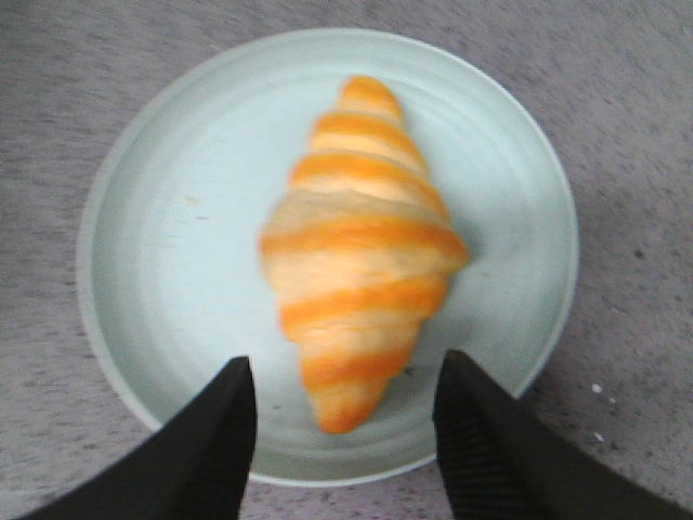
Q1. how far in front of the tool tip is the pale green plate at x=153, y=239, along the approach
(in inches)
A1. 5.2

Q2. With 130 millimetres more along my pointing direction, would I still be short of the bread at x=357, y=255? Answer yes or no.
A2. no

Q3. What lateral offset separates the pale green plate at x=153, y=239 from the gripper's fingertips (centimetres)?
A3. left: 8.9

